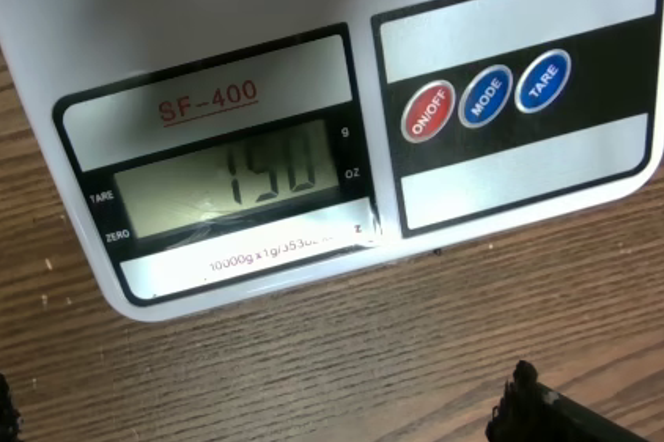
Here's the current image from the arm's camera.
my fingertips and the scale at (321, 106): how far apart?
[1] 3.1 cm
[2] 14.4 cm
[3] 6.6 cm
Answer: 3
